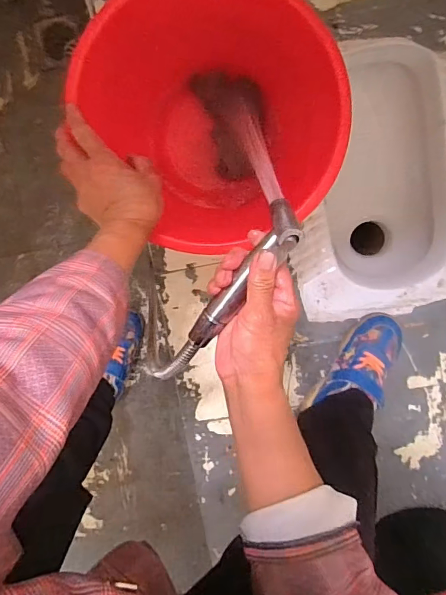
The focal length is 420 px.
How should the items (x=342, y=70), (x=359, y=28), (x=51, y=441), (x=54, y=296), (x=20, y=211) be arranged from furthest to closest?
(x=20, y=211) → (x=359, y=28) → (x=342, y=70) → (x=54, y=296) → (x=51, y=441)

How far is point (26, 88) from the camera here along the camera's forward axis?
87.5cm

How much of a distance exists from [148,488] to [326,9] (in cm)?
108.9

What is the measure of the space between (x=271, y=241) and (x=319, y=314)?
18.15 inches

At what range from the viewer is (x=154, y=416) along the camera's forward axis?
1.044 meters

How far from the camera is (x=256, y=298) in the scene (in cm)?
33.0

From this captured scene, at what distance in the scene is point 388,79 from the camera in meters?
0.707

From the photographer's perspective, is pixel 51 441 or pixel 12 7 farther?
pixel 12 7

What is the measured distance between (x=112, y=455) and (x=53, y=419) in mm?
872

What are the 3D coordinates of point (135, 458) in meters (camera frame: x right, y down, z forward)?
(-0.209, 0.385, 1.064)

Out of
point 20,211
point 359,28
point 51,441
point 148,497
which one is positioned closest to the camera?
point 51,441

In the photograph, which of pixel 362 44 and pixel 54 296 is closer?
pixel 54 296

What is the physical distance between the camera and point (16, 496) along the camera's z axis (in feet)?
0.726

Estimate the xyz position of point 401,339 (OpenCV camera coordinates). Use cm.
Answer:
(32.2, 7.5, 74.7)

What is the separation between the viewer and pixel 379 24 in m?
0.643

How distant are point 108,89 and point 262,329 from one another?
1.172 ft

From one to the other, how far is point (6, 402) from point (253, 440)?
18.2 cm

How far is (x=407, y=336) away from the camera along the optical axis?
2.477 feet

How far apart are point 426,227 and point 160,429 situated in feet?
2.470

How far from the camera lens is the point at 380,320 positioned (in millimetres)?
738

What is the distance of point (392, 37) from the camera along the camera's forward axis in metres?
0.649

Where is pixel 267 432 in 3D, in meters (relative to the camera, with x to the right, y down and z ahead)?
(0.035, 0.104, 0.335)

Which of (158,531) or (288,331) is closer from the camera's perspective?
(288,331)
